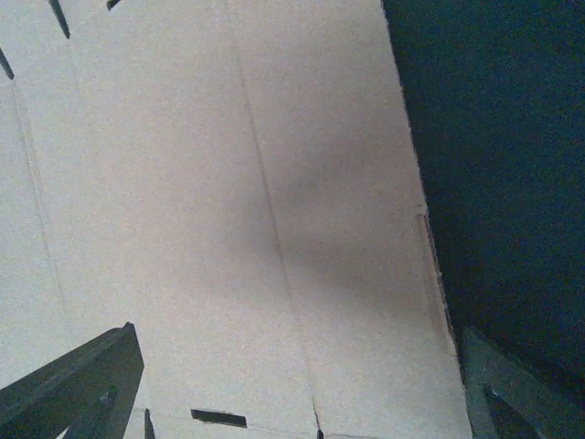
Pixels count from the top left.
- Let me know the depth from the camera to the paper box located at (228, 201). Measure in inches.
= 5.2
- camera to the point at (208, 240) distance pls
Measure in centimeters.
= 13.9
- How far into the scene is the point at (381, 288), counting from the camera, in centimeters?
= 11.1
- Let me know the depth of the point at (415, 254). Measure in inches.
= 4.1
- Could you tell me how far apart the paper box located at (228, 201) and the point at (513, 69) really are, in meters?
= 0.096
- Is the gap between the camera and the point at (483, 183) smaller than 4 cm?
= no
